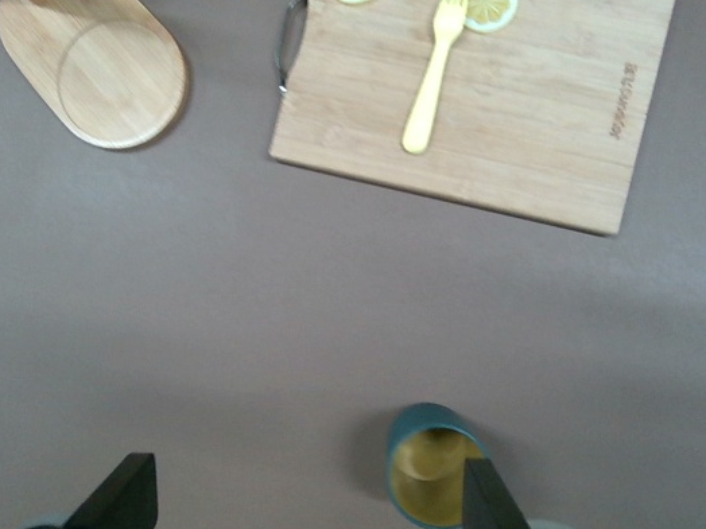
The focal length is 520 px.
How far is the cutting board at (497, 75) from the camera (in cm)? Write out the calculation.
Real size ≈ 32.4 cm
Opposite edges: (304, 31), (646, 109)
Apparent size = √((646 − 304)² + (109 − 31)²) = 351 px
Distance = focal length × real size / apparent size = 520 × 32.4 / 351 = 48.0 cm
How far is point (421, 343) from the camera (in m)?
0.497
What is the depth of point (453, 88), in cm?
48.1
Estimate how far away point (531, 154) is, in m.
0.478
